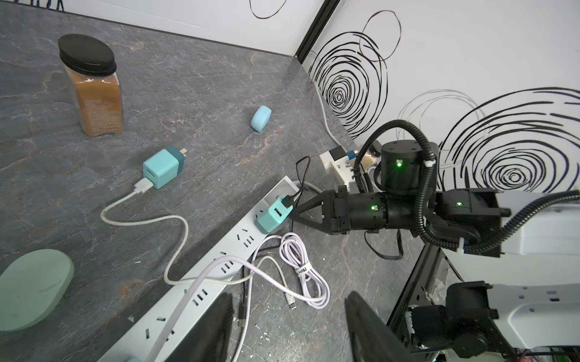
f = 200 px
Input: Is the white power strip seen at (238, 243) farther from the camera than the small teal cube charger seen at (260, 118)? Answer farther if so, closer if not.
Output: closer
Input: would sliding the white power strip to the right take it further from the gripper?
Output: no
Input: Sideways direction to move the gripper toward the teal adapter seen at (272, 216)?
Output: left
Input: Assuming the gripper stays put, which way should the small teal cube charger be moved to align with it? Answer left or right.
Output: right
Input: Does sliding the teal adapter across to the small teal cube charger bring it closer to the camera or take it farther from the camera?
Output: farther
Input: To place the white power strip at the small teal cube charger, would a person move it down or up in the picture?
Output: up
